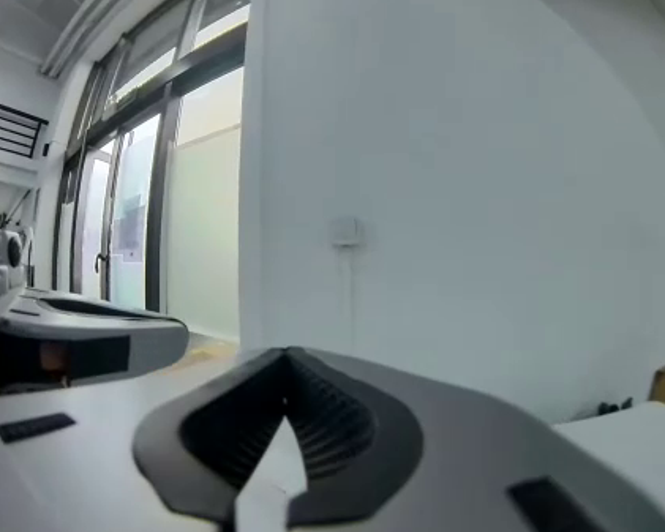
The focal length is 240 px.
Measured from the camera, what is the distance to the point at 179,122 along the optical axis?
1.295m

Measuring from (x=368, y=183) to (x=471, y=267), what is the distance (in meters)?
0.355

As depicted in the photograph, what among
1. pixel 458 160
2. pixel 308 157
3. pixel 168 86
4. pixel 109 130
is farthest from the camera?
pixel 109 130

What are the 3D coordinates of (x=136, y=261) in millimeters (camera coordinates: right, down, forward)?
(-1367, 14, 1347)

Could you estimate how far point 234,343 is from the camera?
1.180 meters

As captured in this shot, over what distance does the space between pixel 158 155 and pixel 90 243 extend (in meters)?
1.377

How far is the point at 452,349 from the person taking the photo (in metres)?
0.615

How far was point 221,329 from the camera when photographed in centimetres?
120.2

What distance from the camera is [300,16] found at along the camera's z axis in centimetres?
67.4

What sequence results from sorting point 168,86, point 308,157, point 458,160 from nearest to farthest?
1. point 458,160
2. point 308,157
3. point 168,86

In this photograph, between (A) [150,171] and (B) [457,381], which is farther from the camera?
(A) [150,171]

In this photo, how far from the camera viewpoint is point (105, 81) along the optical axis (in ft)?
5.212

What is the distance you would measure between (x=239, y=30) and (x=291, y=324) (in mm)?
1749

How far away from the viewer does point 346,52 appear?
64.4cm

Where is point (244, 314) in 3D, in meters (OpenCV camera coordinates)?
(-0.287, 0.169, 0.759)

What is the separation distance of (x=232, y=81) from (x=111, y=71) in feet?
8.119

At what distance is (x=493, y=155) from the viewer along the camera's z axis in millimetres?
568

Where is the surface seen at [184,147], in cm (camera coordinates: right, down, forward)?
(-99.1, -78.7, 127.7)

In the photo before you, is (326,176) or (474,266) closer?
(474,266)

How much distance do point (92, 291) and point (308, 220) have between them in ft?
7.895

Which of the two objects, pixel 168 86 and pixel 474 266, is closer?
pixel 474 266

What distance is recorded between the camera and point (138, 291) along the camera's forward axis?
1.355 meters

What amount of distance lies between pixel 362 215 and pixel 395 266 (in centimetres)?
16.5
